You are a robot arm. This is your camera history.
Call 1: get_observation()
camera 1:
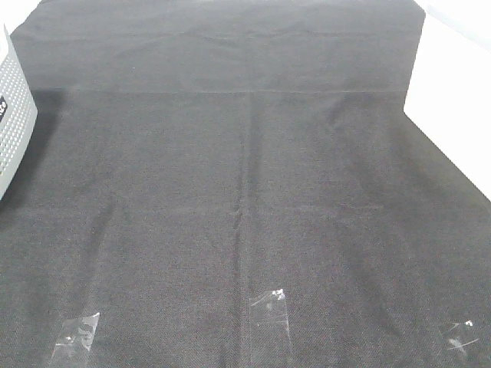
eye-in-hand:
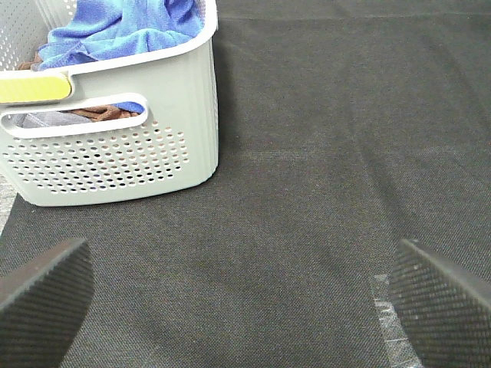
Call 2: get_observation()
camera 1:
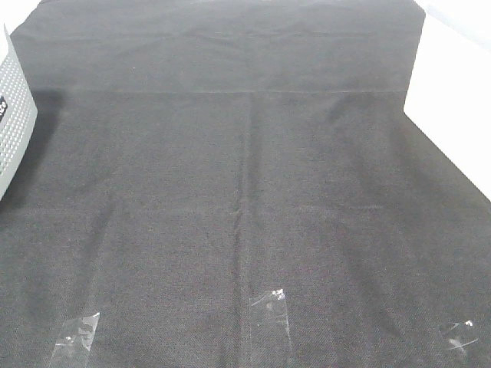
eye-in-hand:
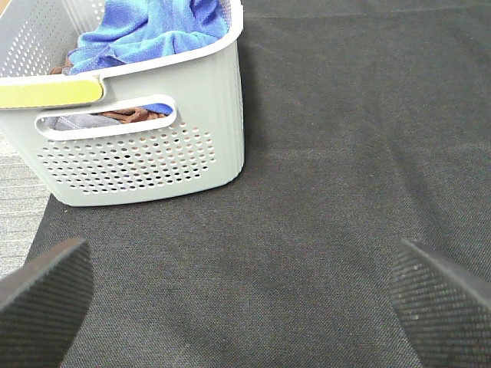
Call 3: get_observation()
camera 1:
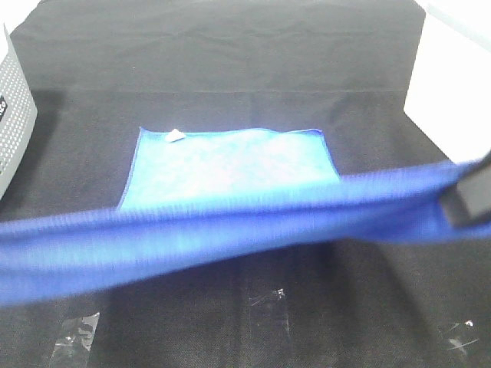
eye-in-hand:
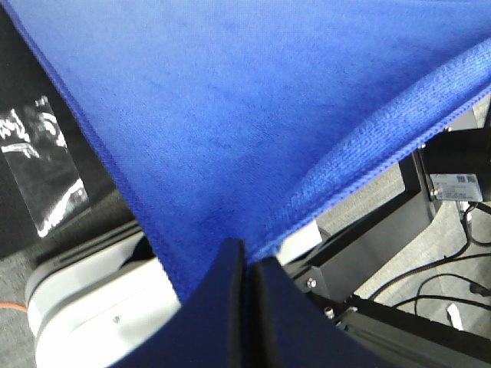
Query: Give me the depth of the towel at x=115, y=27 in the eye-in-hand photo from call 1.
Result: 21.3 inches.
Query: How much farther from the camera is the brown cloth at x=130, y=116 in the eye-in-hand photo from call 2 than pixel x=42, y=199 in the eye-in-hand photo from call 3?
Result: 6.4 inches.
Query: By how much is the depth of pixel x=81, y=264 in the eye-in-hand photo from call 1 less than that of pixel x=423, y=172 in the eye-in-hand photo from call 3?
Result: 17.6 inches.
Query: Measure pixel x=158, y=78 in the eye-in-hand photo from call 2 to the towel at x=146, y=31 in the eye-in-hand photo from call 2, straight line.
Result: 11.0 inches.
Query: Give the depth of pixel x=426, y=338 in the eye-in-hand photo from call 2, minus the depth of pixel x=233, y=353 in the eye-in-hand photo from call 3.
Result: 1.6 inches.
